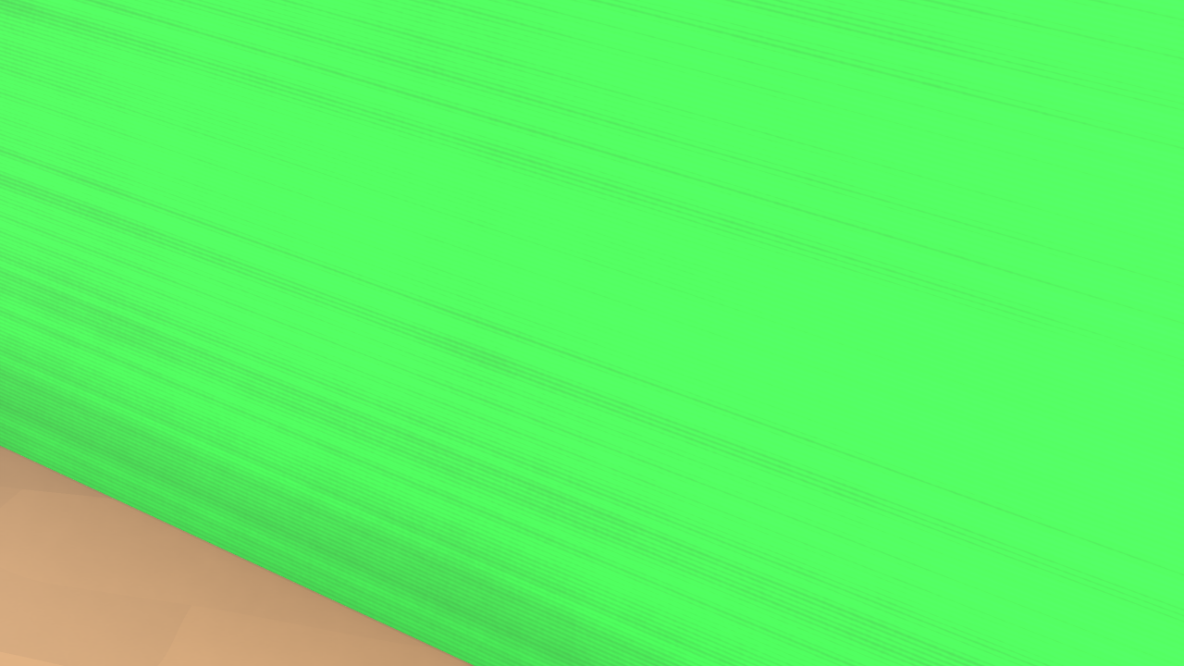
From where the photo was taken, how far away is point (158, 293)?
0.440 m

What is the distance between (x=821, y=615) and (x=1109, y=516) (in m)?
0.047

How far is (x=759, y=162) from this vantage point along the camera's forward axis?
35.1 cm

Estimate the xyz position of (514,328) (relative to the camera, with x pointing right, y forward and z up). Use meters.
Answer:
(-0.010, 0.388, 0.001)

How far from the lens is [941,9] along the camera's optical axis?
1.073 ft

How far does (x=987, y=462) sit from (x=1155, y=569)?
0.024 m

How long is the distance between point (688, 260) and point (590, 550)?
46mm

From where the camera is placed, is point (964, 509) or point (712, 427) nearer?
point (964, 509)

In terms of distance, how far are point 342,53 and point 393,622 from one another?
0.266ft

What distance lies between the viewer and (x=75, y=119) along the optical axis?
1.456 feet

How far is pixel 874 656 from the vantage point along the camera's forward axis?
35.7cm

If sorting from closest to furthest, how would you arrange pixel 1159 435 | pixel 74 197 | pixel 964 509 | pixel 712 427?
pixel 1159 435
pixel 964 509
pixel 712 427
pixel 74 197

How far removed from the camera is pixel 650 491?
37.7 cm

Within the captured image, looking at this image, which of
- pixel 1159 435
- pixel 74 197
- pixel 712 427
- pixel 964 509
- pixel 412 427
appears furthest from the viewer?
pixel 74 197

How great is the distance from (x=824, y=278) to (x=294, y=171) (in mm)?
94

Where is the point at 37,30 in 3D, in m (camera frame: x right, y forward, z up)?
(-0.083, 0.445, 0.045)

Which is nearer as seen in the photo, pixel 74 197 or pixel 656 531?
pixel 656 531

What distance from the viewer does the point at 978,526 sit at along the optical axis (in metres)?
0.341

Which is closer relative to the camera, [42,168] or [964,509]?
[964,509]

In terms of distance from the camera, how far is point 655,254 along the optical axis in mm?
367

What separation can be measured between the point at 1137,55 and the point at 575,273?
0.091 metres

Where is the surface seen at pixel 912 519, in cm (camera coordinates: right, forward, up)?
(3.7, 34.8, -2.2)

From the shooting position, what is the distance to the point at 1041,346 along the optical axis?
0.329 m
